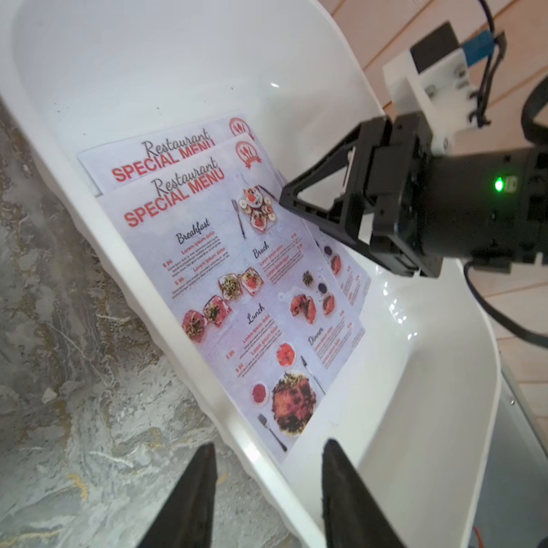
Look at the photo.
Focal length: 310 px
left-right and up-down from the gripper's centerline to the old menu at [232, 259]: left by 0.026 m / up by 0.001 m
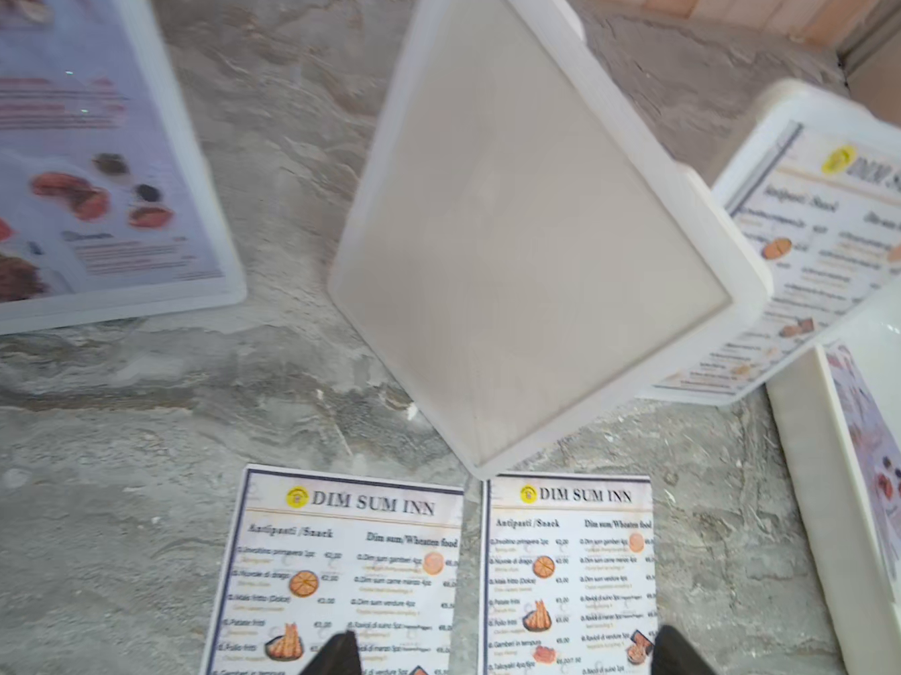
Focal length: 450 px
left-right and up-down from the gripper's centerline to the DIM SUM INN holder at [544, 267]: right by 0.018 m / up by 0.043 m
